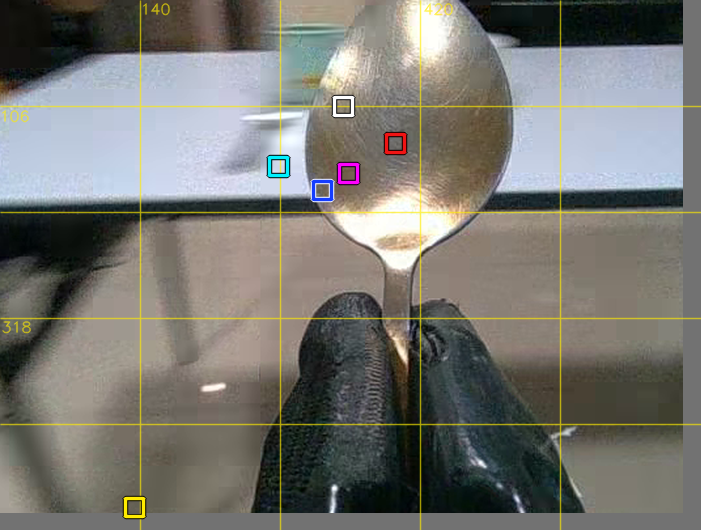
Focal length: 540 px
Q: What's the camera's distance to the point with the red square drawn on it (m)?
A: 0.116
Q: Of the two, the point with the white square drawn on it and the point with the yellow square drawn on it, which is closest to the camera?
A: point with the white square drawn on it
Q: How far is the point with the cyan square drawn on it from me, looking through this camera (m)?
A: 0.424
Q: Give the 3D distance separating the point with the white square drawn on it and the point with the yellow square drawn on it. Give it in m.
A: 0.948
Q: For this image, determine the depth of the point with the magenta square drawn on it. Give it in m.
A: 0.118
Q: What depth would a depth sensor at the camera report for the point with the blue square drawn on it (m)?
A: 0.119
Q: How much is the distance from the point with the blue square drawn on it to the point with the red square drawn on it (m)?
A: 0.019
